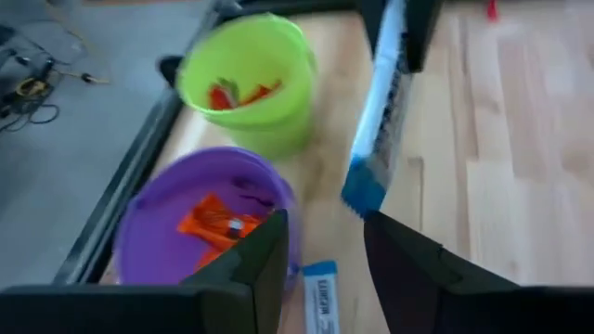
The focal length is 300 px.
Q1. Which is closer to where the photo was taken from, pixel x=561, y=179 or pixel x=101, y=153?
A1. pixel x=561, y=179

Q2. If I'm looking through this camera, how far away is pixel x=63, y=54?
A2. roughly 2.52 meters

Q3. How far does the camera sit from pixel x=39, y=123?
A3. roughly 2.10 meters

